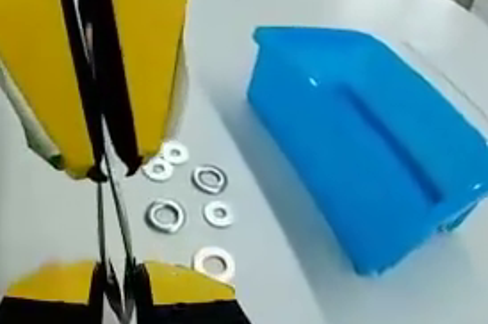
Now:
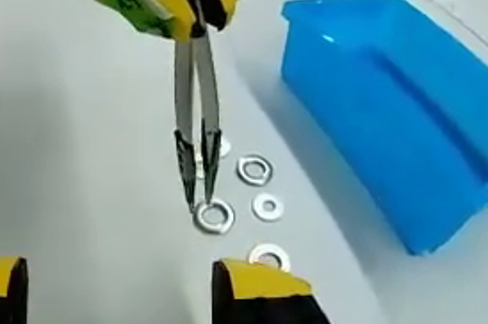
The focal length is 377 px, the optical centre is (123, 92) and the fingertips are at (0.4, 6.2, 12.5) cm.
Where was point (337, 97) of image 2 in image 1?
[297, 118]
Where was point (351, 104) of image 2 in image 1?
[310, 125]
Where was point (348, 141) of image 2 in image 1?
[305, 163]
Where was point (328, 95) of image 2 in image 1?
[289, 116]
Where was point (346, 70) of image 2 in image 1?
[311, 98]
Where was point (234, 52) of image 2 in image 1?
[202, 68]
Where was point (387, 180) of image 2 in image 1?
[339, 200]
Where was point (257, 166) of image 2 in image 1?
[212, 175]
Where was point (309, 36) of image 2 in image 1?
[277, 61]
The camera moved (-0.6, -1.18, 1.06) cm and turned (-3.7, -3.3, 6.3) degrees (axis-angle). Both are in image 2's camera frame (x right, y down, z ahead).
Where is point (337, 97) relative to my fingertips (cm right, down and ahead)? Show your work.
In image 1: (297, 118)
Lens distortion: large, but it has little effect on this depth
Without the rotation = (297, 118) rotated by (3.7, 3.3, -6.3) degrees = (324, 73)
Shift in y = 73 - 97 = -24 px
Pixels from centre = 73 - 92 = -19 px
Depth = (focal length * move down - pixels from centre * move ahead) / shift = (377 * (-1.18) - (-19) * 1.06) / (-24) = (-444.86 - (-20.14)) / (-24) = -424.72 / (-24) = 17.7 cm
Right of the camera ≈ 11.4 cm
Down from the camera ≈ 0.2 cm
From the fingertips = (right, down, depth) - fingertips = (11.4, 0.2, 17.7) - (0.4, 6.2, 12.5) = (11.0, -6.0, 5.2) cm
Between the fingers? no
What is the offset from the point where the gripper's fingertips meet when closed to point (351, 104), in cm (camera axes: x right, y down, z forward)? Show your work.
In image 1: (310, 125)
Lens distortion: large, but it has little effect on this depth
Without the rotation = (310, 125) rotated by (3.7, 3.3, -6.3) degrees = (339, 79)
Shift in y = 79 - 104 = -25 px
Pixels from centre = 79 - 92 = -13 px
Depth = (focal length * move down - pixels from centre * move ahead) / shift = (377 * (-1.18) - (-13) * 1.06) / (-25) = (-444.86 - (-13.78)) / (-25) = -431.08 / (-25) = 17.2 cm
Right of the camera ≈ 12.0 cm
Down from the camera ≈ 0.6 cm
From the fingertips = (right, down, depth) - fingertips = (12.0, 0.6, 17.2) - (0.4, 6.2, 12.5) = (11.6, -5.6, 4.7) cm
Between the fingers? no
